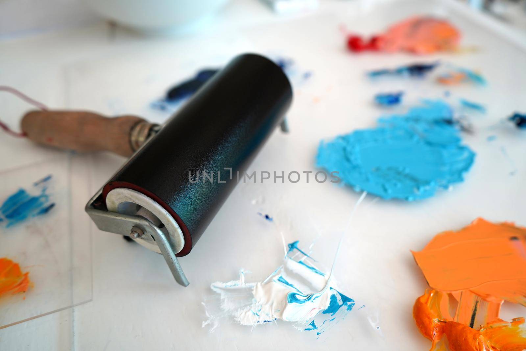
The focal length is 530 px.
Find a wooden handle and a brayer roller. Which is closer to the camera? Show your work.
Wooden handle: at (81, 130), depth ~ 33.7 cm
Brayer roller: at (190, 153), depth ~ 27.4 cm
Compare the depths: 27.4 < 33.7
Answer: brayer roller
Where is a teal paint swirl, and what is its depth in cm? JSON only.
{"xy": [401, 153], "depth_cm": 35.0}
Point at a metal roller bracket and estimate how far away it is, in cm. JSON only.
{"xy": [126, 230], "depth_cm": 26.8}
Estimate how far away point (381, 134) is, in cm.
36.7
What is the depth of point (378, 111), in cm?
39.5
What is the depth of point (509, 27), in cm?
48.1
